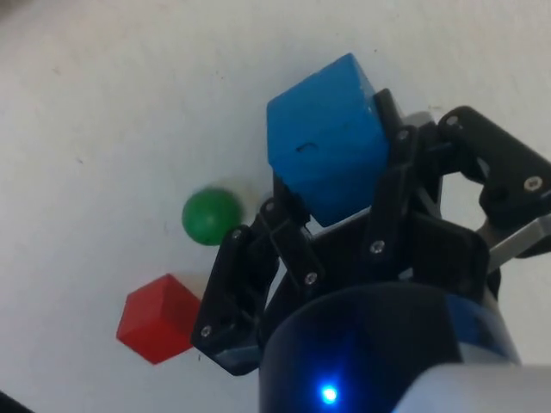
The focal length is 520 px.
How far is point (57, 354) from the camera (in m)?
0.54
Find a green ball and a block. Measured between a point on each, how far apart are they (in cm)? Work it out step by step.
Green ball: pixel (213, 211), depth: about 37.6 cm
Block: pixel (159, 314), depth: about 42.7 cm
Gap across the image: about 9.7 cm
Depth gap = 42.7 - 37.6 = 5.1 cm
Total distance = sqrt(gap across the image^2 + depth gap^2) = sqrt(9.7^2 + 5.1^2) = 11.0 cm
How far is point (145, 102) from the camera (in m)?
0.36
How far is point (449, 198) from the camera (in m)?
0.41
